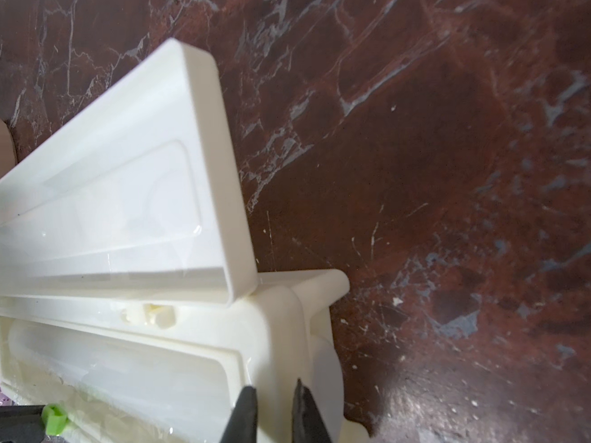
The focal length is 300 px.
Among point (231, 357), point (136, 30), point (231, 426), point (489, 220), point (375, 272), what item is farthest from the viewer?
point (136, 30)

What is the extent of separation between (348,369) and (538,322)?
3.30 inches

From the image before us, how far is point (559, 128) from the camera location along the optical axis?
0.114 m

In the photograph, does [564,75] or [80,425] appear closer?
[564,75]

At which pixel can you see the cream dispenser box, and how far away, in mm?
(112, 217), 125 mm

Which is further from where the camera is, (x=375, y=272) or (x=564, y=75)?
(x=375, y=272)

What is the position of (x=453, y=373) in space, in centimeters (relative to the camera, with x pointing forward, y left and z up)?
(13.5, -6.8, -6.1)

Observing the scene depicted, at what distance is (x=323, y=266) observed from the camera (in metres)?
0.165

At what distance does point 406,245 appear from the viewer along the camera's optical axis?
5.61 inches

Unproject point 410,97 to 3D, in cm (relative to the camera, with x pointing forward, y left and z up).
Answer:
(13.8, -5.0, 5.1)

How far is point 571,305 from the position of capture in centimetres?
11.5

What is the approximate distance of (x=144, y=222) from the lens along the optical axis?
11.3cm

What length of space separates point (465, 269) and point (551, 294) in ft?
0.089

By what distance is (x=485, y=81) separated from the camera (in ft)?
0.407

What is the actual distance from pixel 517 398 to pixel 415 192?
0.085 metres

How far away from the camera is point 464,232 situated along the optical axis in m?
0.130

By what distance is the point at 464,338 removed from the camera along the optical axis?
0.132 meters

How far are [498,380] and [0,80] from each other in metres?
0.688
